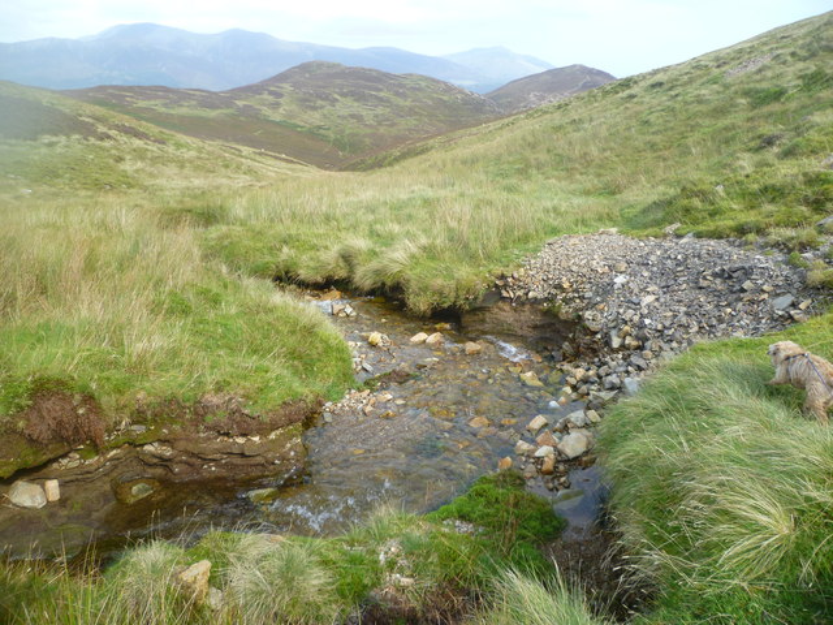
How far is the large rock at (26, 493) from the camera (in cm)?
403.9
